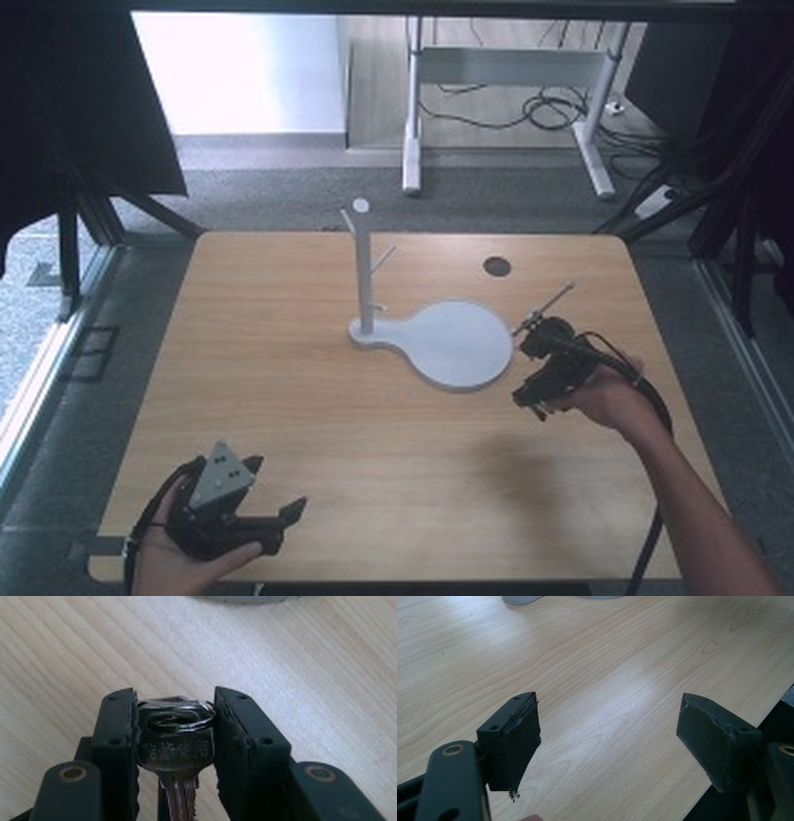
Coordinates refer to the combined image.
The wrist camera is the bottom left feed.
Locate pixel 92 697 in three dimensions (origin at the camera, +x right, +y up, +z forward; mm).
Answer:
(-60, 6, 188)

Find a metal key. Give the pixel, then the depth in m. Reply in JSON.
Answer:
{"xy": [175, 752], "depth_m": 0.098}

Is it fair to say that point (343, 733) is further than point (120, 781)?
Yes

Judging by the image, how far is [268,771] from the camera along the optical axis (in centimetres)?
8.0

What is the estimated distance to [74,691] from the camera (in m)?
0.19

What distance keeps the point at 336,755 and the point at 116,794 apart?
15.8cm

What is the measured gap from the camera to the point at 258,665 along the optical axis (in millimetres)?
199

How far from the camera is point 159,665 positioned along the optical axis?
19.3 cm

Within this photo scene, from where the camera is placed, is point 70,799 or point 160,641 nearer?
point 70,799

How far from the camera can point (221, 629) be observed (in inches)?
7.73

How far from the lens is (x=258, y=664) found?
199 mm

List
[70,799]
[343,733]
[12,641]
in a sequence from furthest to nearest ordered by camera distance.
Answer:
[343,733] > [12,641] > [70,799]

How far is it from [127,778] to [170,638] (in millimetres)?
129

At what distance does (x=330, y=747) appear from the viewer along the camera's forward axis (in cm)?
20.4

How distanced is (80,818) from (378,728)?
190 mm

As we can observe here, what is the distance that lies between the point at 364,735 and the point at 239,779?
0.479ft

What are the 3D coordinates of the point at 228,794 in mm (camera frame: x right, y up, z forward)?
(7, -22, 91)

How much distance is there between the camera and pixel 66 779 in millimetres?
66
